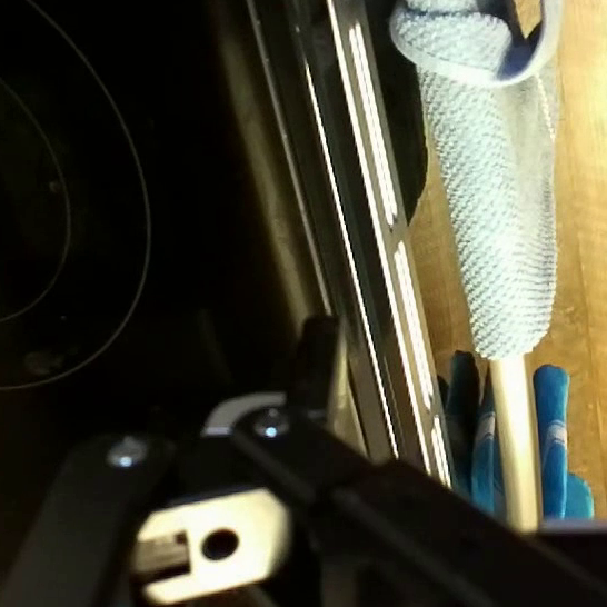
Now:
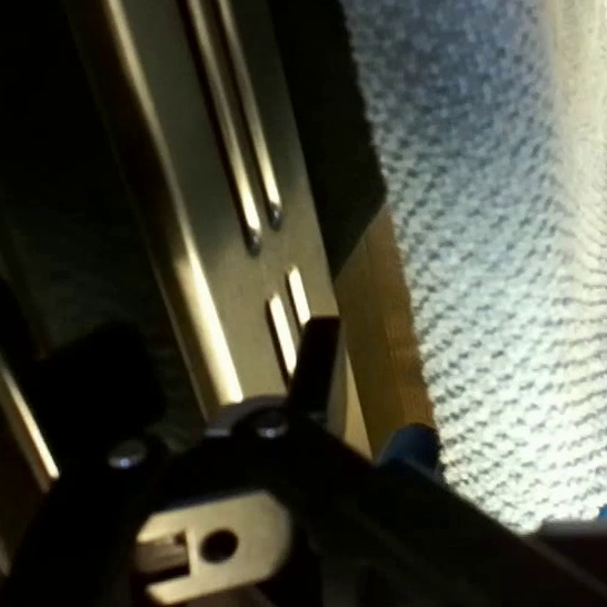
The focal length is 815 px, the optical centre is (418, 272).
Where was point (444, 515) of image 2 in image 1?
on the gripper
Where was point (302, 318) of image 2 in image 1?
[410, 271]
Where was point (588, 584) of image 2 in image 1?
on the gripper
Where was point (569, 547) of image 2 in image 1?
on the gripper
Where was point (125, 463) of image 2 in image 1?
on the gripper
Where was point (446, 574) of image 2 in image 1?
on the gripper
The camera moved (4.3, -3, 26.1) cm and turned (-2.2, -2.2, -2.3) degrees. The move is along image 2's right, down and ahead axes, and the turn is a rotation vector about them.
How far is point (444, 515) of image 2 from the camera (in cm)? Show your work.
Match in image 1: it moves with the camera, so can't triangulate
Depth ≈ 8.9 cm
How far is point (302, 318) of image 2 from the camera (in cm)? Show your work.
Match in image 1: (410, 271)
Lens distortion: small
Without the rotation = (410, 271) rotated by (2.2, 2.2, 2.3) degrees = (442, 240)
Disparity in x = 442 - 302 = 140 px
Pixels from centre = 442 - 418 = 24 px
Depth = (focal length × move right - pixels from centre × move ahead) / disparity = (815 × 4.3 - 24 × 26.1) / 140 = (3504.5 - 626.4) / 140 = 2878.1 / 140 = 20.6 cm
